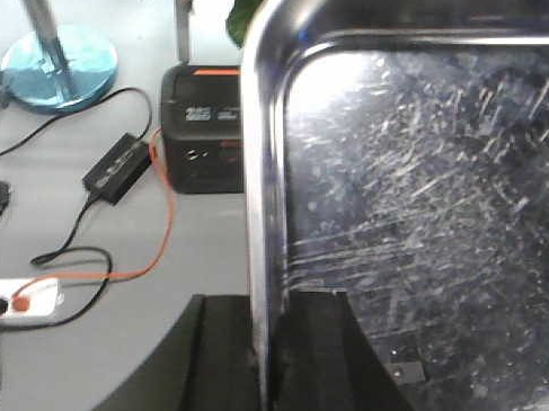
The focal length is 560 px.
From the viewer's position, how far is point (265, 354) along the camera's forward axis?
9.7 cm

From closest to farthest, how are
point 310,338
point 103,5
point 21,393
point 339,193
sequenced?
point 310,338, point 339,193, point 21,393, point 103,5

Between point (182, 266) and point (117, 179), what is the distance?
26.4 cm

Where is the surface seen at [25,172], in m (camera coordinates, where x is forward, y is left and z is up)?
(1.385, 0.630, 0.083)

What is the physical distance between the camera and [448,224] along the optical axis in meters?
0.164

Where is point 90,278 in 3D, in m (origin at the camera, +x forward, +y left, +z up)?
(1.186, 0.392, -0.156)

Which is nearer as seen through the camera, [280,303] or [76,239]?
[280,303]

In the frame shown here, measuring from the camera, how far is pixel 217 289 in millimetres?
1321

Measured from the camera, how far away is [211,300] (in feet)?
0.359

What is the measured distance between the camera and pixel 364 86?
158mm

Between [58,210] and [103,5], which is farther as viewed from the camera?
[103,5]

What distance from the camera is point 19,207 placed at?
52.19 inches

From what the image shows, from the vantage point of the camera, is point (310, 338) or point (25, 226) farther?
point (25, 226)

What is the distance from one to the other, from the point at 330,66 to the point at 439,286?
0.232 feet

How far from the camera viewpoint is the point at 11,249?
4.081 feet

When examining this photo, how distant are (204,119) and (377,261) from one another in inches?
45.99

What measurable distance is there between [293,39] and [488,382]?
0.115 metres

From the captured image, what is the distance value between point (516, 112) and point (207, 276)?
1.174 m

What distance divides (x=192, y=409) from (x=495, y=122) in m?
0.126

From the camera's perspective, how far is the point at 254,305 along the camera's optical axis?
106 mm

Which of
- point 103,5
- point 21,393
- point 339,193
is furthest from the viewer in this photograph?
point 103,5

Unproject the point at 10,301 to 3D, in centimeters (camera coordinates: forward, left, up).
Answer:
(106.6, 50.5, -18.3)

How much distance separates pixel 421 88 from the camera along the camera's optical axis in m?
0.163
